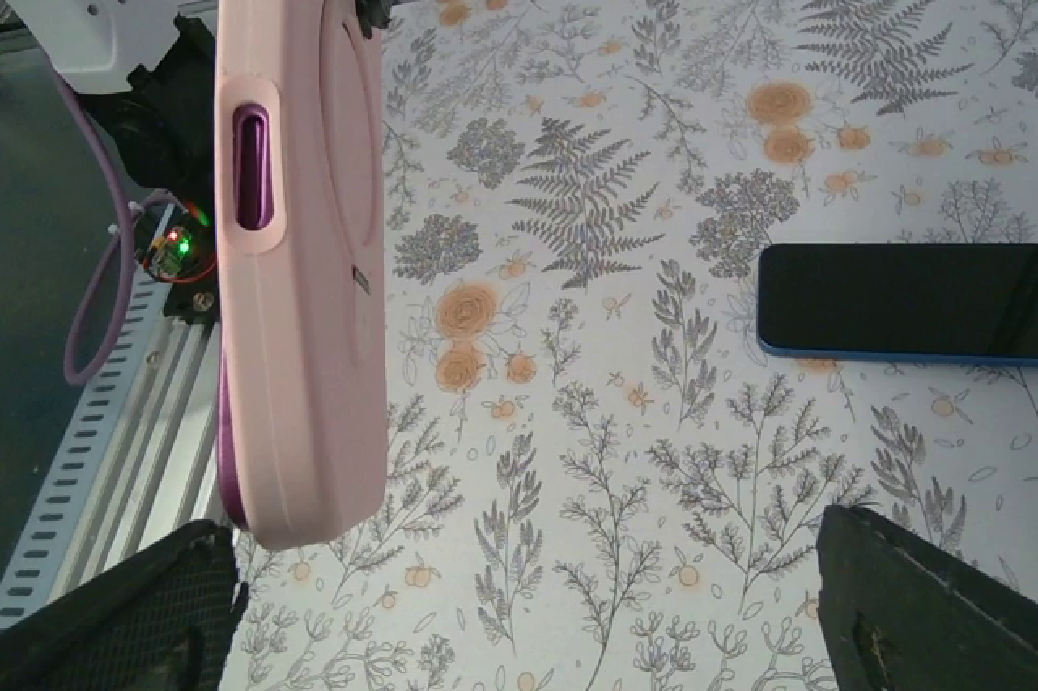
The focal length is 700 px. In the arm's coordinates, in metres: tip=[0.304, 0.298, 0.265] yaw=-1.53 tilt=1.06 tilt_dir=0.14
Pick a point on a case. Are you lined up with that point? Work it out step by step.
Case: pixel (306, 238)
Going straight down, the gripper lands: below the picture
Gap right in the picture ~ -0.026 m
Gap up in the picture ~ 0.036 m
Picture right, in the arm's axes = (cos(yaw), sin(yaw)) = (cos(-1.53), sin(-1.53)) = (0.041, -0.999)
Picture up, in the arm's axes = (-sin(yaw), cos(yaw)) = (0.999, 0.041)
Move = gap right * picture right + gap up * picture up = -0.026 * (0.041, -0.999) + 0.036 * (0.999, 0.041) = (0.035, 0.027) m
Target = tip + move = (0.304, 0.298) + (0.035, 0.027) = (0.339, 0.325) m
Distance to move = sqrt(0.035**2 + 0.027**2) = 0.044 m
Lined up (within 0.02 m)? 0.044 >= 0.02, so no
